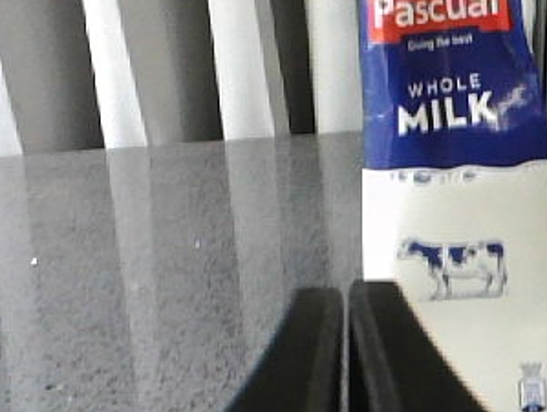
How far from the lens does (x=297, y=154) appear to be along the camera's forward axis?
0.737m

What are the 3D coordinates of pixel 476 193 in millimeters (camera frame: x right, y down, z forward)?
(71, -4, 311)

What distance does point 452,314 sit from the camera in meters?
0.331

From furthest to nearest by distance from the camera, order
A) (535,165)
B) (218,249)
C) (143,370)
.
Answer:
(218,249) > (143,370) > (535,165)

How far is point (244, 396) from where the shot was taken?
0.286 ft

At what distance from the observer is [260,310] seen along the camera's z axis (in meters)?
0.479

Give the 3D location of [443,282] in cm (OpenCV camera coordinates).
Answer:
(6.2, 2.8, 32.7)

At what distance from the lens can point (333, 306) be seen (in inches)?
4.21

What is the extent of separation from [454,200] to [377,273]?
0.041m

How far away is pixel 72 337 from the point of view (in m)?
0.476

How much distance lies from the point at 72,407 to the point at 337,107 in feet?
1.449

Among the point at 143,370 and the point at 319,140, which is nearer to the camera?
the point at 143,370

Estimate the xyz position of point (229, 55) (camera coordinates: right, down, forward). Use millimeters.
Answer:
(-39, -132, 787)

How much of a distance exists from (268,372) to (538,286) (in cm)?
25.2

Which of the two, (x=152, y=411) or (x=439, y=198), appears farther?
(x=152, y=411)

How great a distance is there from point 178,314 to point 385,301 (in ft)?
1.271

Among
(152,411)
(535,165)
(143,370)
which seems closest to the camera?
(535,165)

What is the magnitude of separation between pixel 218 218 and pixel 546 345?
318 millimetres

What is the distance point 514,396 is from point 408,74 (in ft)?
0.429

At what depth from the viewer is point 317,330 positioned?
101 millimetres

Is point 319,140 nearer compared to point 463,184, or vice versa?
point 463,184

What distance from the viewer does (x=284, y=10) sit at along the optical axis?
2.599 feet

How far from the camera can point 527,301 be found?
1.071ft
